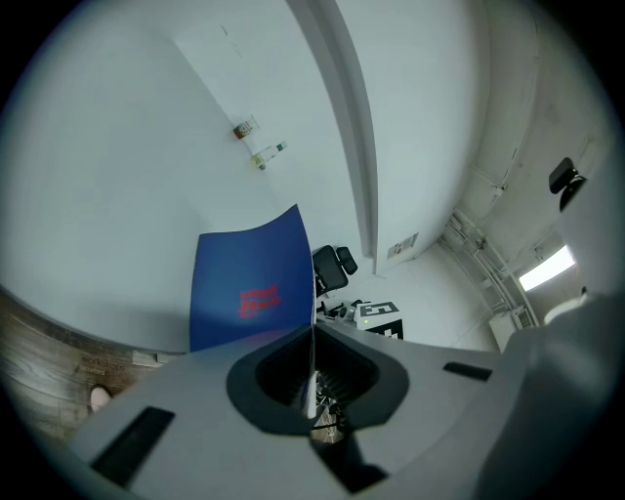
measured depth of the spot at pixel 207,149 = 0.29 m.
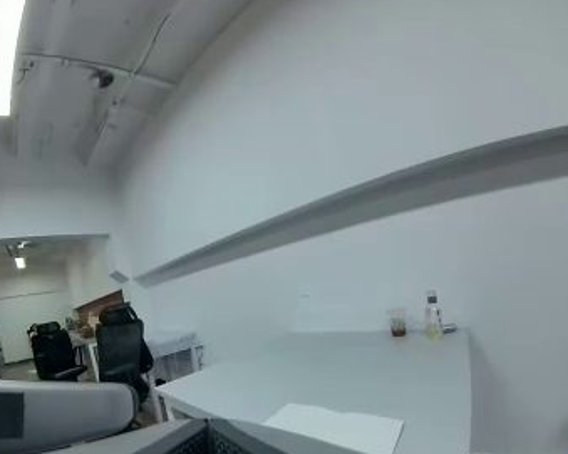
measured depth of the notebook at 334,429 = 0.45 m.
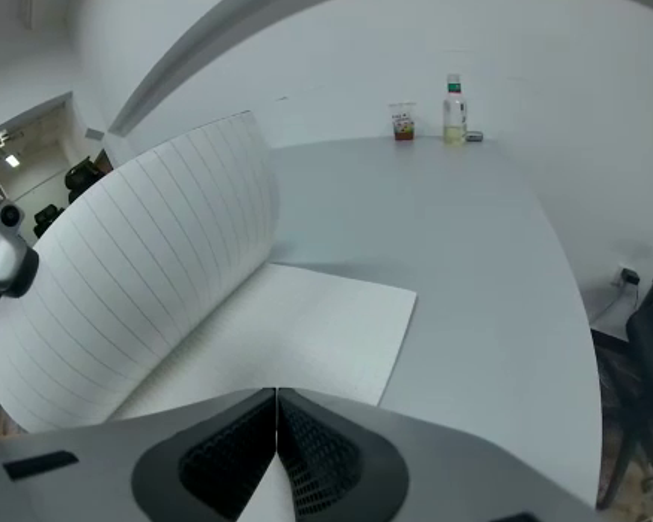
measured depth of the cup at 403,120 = 0.69 m.
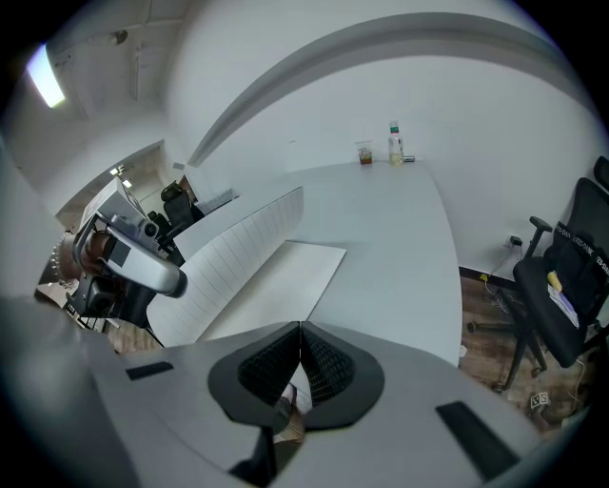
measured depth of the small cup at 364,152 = 0.65 m.
